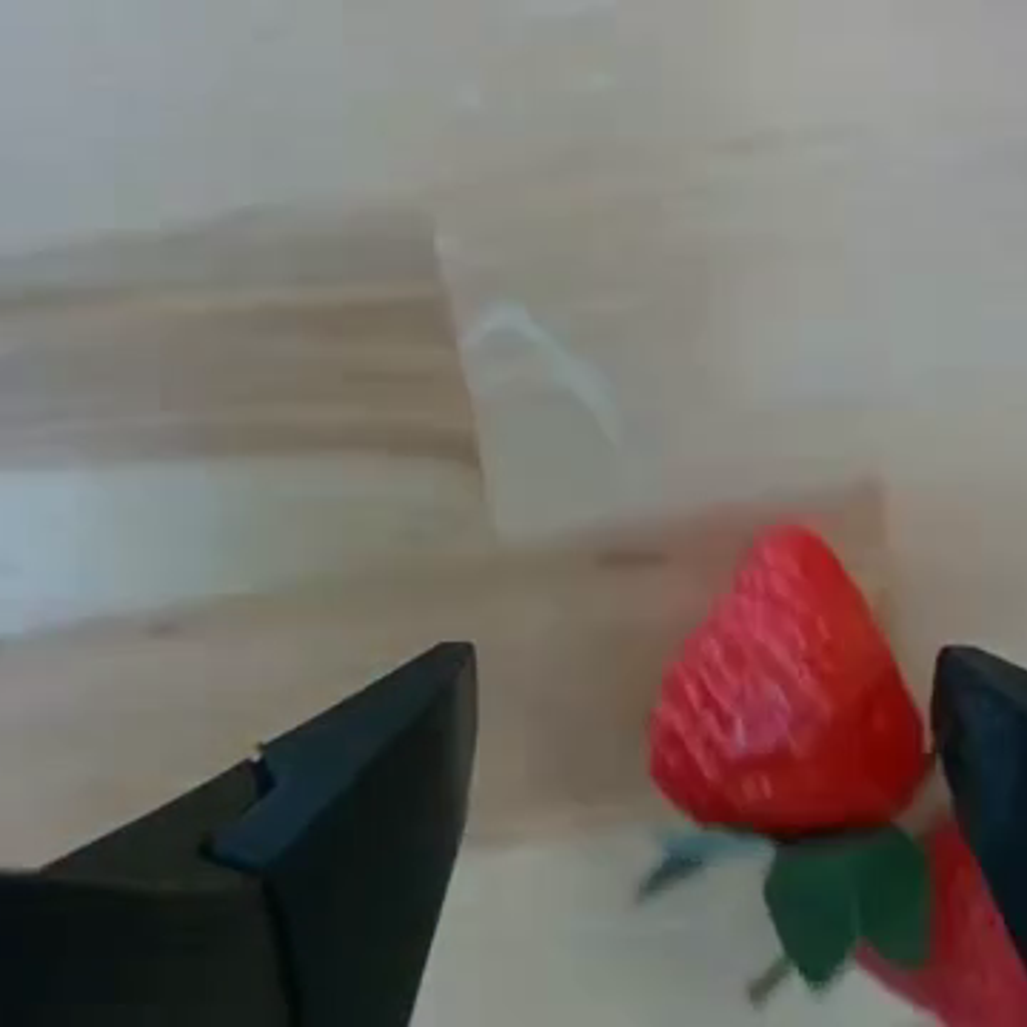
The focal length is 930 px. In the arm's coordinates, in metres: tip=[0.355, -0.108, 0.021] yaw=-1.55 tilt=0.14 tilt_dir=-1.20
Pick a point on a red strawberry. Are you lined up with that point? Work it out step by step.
Red strawberry: pixel (783, 728)
Going straight down, the gripper lands at: (709, 683)
Error right in the picture ≈ 0.007 m
Error up in the picture ≈ -0.002 m
Picture right, in the arm's axes = (cos(yaw), sin(yaw)) = (cos(-1.55), sin(-1.55)) = (0.021, -1.000)
Picture up, in the arm's axes = (-sin(yaw), cos(yaw)) = (1.000, 0.021)
Move = error right * picture right + error up * picture up = 0.007 * (0.021, -1.000) + (-0.002) * (1.000, 0.021) = (-0.002, -0.007) m
New position = tip + move = (0.355, -0.108) + (-0.002, -0.007) = (0.353, -0.115) m
Length of the move = sqrt((-0.002)^2 + (-0.007)^2) = 0.007 m
Lined up (within 0.02 m)? 0.007 < 0.02, so yes
